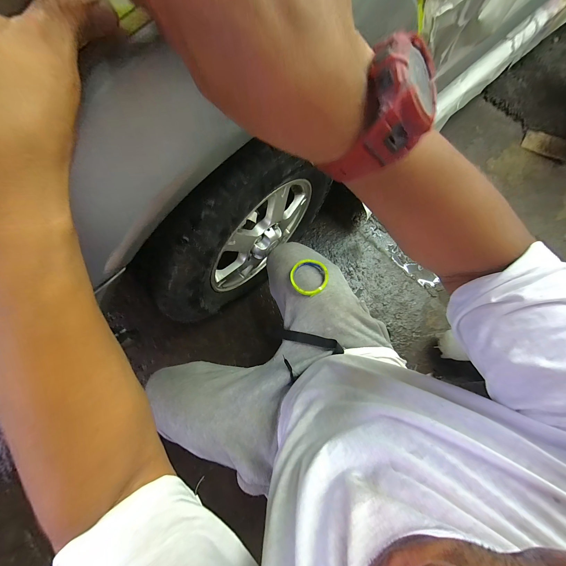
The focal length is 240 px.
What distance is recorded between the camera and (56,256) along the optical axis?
0.136 meters

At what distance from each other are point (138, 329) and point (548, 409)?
997mm

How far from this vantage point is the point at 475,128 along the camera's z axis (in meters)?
1.144

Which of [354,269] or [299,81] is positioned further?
[354,269]

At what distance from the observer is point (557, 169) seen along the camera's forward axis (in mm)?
1020

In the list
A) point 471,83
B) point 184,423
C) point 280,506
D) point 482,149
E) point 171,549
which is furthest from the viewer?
point 482,149

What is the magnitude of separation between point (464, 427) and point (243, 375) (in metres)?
0.466

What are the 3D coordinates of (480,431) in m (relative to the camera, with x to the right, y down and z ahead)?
(0.168, 0.126, 0.202)

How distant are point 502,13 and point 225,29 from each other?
0.759 m

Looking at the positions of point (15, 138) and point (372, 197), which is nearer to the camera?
point (15, 138)

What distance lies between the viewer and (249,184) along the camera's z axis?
390 mm

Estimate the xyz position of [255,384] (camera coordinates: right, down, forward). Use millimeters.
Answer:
(-62, 226, 534)

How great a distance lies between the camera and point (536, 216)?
3.127 ft

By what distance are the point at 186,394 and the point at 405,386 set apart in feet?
1.455

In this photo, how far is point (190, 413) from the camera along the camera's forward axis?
0.507m

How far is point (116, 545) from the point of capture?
0.168 m

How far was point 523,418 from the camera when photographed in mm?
191

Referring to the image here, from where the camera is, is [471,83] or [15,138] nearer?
[15,138]

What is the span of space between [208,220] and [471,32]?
68.5cm

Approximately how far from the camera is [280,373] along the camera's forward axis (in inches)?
20.90

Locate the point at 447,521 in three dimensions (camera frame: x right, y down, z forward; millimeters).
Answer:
(114, 165, 165)

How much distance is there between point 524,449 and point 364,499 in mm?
124

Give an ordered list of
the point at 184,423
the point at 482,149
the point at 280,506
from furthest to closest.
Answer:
the point at 482,149 > the point at 184,423 > the point at 280,506
